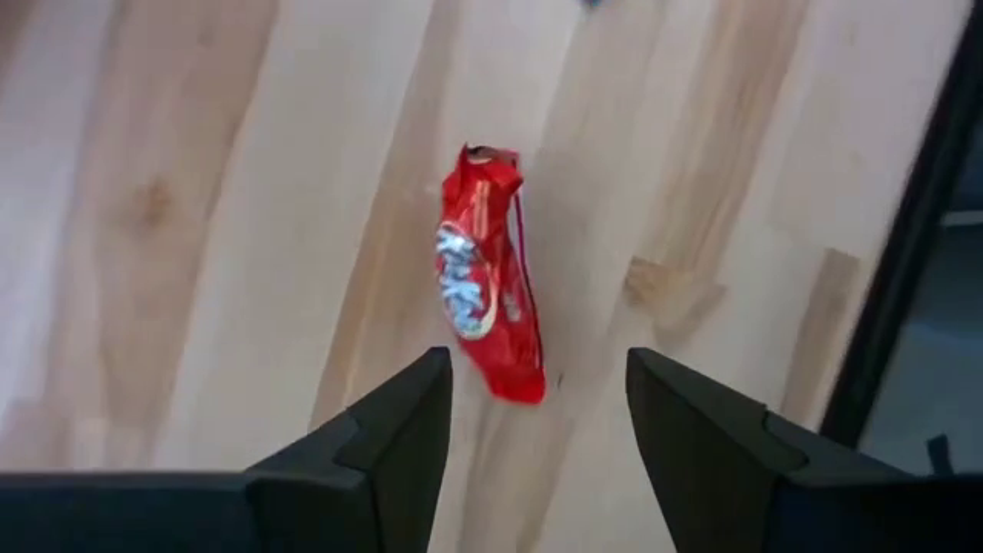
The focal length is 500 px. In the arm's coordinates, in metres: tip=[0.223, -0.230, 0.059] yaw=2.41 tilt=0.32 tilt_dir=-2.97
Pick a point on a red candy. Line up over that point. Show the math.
Red candy: at (483, 277)
Going straight down, the gripper lands at: (503, 332)
Offset right in the image ≈ -0.007 m
Offset up in the image ≈ 0.017 m
Image right, in the arm's axes = (cos(yaw), sin(yaw)) = (cos(2.41), sin(2.41)) = (-0.744, 0.668)
Image up, in the arm's axes = (-sin(yaw), cos(yaw)) = (-0.668, -0.744)
Move = offset right × image right + offset up × image up = -0.007 × (-0.744, 0.668) + 0.017 × (-0.668, -0.744) = (-0.006, -0.017) m
New position = tip + move = (0.223, -0.230) + (-0.006, -0.017) = (0.217, -0.247) m
Distance to move = √((-0.006)² + (-0.017)²) = 0.018 m
Already lined up (within 0.02 m)? 0.018 < 0.02, so yes
